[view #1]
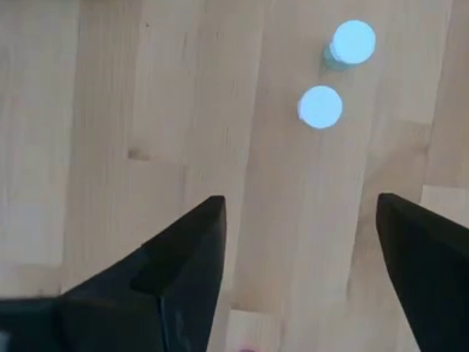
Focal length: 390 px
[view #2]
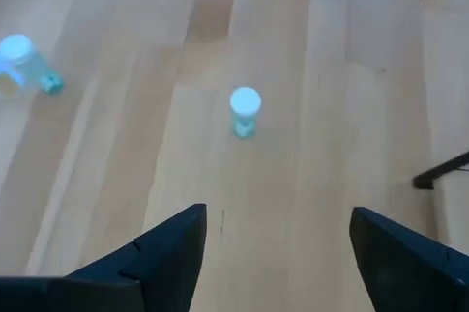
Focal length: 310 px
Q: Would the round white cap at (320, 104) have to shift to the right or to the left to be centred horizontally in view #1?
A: left
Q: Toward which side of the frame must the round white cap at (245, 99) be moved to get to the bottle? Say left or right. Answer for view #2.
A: left
